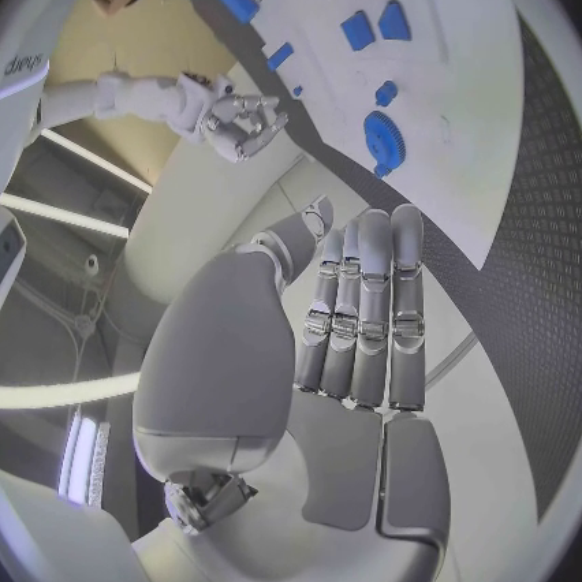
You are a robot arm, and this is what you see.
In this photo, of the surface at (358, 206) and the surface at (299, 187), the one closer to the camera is the surface at (358, 206).
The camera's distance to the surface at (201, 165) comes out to 3.7 ft.
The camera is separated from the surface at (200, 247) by 4.9 ft.
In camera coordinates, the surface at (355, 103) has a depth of 0.6 ft.
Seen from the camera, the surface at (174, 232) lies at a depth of 4.3 ft.
